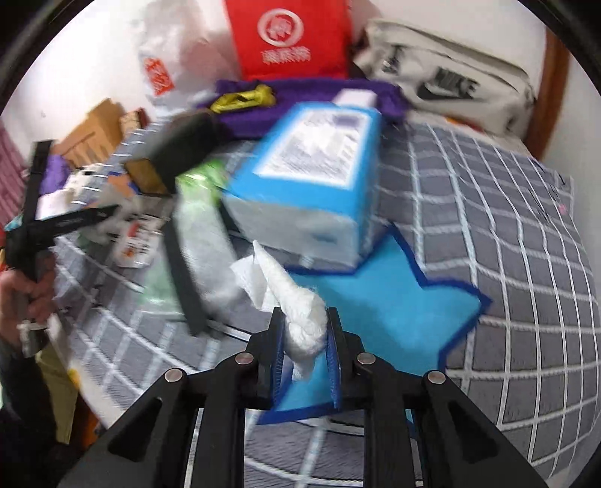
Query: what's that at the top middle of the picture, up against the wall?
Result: it's a red bag with a round white logo and white writing on it.
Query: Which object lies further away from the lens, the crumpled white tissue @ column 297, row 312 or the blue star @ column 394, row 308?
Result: The blue star.
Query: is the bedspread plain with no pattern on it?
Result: no, it's grey with a grid of white lines.
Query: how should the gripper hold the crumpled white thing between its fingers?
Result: pinch it gently and lift it slowly, since it looks soft and could tear.
